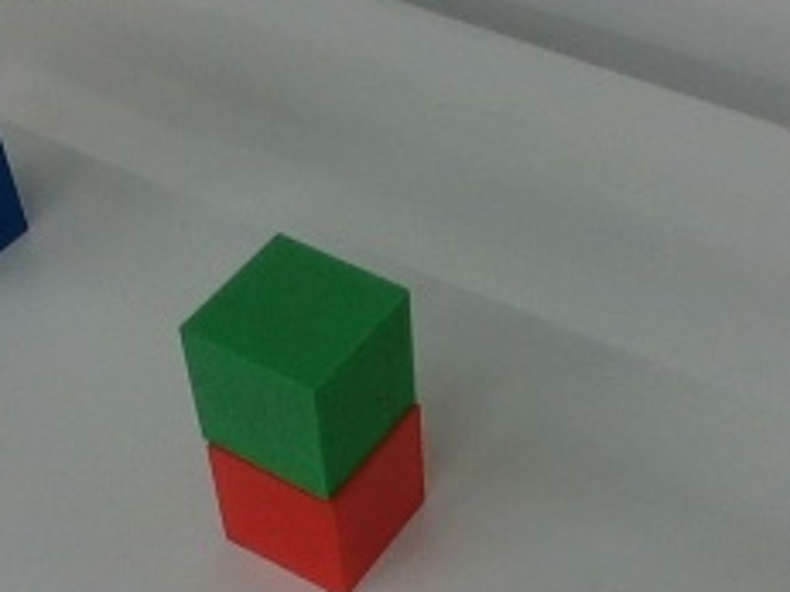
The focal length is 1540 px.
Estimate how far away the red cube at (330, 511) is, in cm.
51.3
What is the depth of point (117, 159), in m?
0.665
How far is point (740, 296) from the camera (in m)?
0.605
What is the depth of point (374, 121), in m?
0.679
